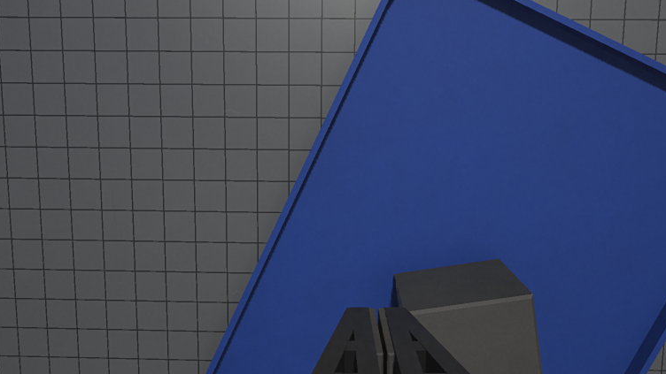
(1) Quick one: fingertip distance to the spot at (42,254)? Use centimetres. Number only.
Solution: 25.1
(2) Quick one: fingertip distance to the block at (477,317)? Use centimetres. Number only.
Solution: 13.7
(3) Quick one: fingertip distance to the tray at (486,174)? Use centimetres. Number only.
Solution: 18.8
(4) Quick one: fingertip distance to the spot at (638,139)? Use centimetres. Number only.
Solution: 22.9
